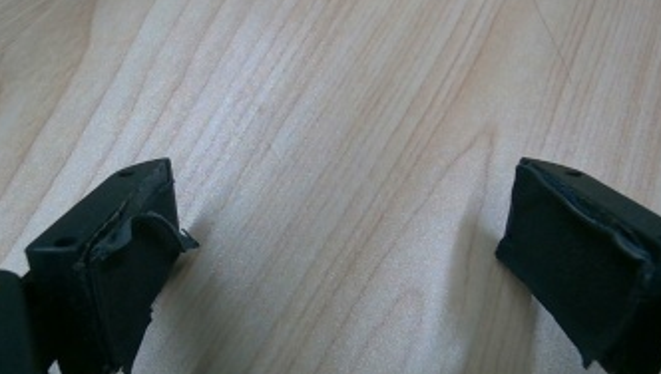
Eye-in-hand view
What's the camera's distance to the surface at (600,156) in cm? Approximately 11.6 cm.
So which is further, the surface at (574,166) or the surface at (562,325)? The surface at (574,166).
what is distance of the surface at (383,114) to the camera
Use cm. Approximately 11.9 cm.
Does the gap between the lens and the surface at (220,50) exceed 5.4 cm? Yes.
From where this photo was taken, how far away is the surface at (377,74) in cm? Approximately 12.5 cm.
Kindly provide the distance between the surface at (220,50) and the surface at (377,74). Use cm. Approximately 4.7 cm.
